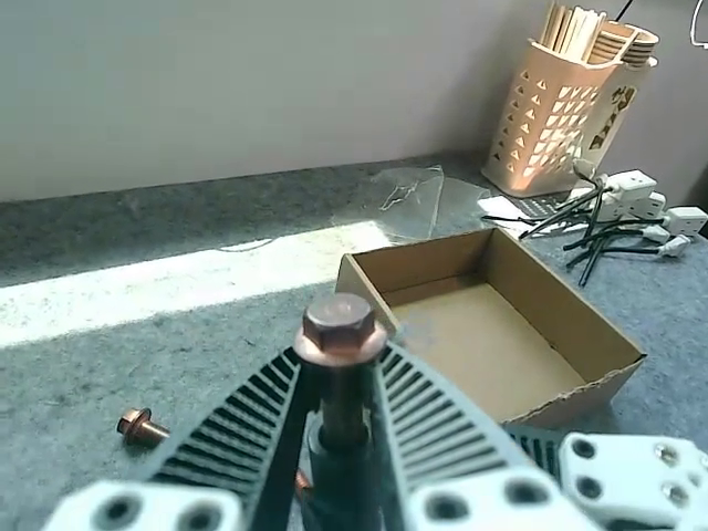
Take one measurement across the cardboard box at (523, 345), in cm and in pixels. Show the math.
Actual size: about 17.2 cm
Edge pixels: (402, 246), (596, 405)
Size in the image = sqrt((596 - 402)^2 + (405 - 246)^2) = 251 px
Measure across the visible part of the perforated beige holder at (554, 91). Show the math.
Actual size: about 15.1 cm
Edge pixels: (519, 195), (570, 61)
Size in the image = sqrt((570 - 519)^2 + (195 - 61)^2) = 143 px
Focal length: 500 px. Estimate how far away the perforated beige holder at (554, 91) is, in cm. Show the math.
Depth = focal length * actual size / size in the image = 500 * 15.1 / 143 = 52.8 cm
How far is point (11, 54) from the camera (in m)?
0.360
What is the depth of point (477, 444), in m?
0.088
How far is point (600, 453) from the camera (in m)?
0.118
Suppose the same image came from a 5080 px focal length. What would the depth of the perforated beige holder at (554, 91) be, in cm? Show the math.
Depth = focal length * actual size / size in the image = 5080 * 15.1 / 143 = 536.4 cm
